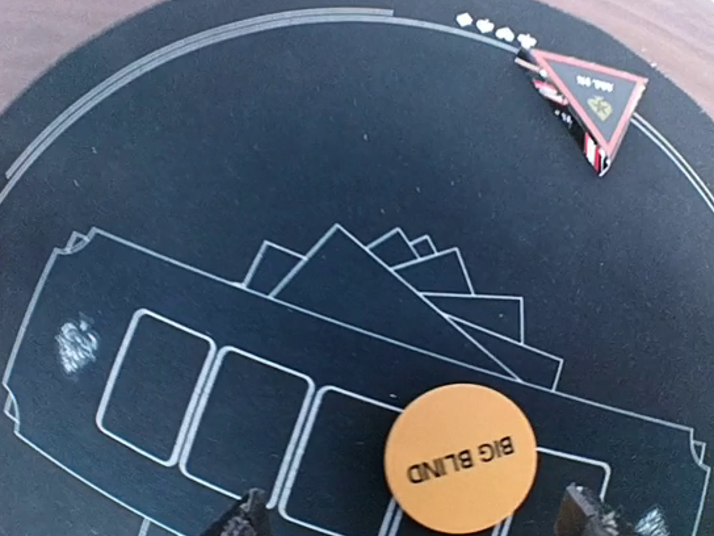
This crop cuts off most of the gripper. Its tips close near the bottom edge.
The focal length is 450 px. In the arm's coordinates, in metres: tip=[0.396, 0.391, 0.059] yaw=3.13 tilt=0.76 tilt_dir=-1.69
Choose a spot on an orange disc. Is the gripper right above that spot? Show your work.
Orange disc: at (461, 460)
Where the gripper would land: (406, 497)
Gap right in the picture ≈ 0.017 m
Gap up in the picture ≈ 0.011 m
Picture right, in the arm's axes = (cos(yaw), sin(yaw)) = (cos(3.13), sin(3.13)) = (-1.000, 0.012)
Picture up, in the arm's axes = (-sin(yaw), cos(yaw)) = (-0.012, -1.000)
Move = gap right × picture right + gap up × picture up = 0.017 × (-1.000, 0.012) + 0.011 × (-0.012, -1.000) = (-0.017, -0.011) m
New position = tip + move = (0.396, 0.391) + (-0.017, -0.011) = (0.379, 0.380) m
Distance to move = √((-0.017)² + (-0.011)²) = 0.02025 m
Lined up (within 0.02 m)? 0.02025 ≥ 0.02, so no
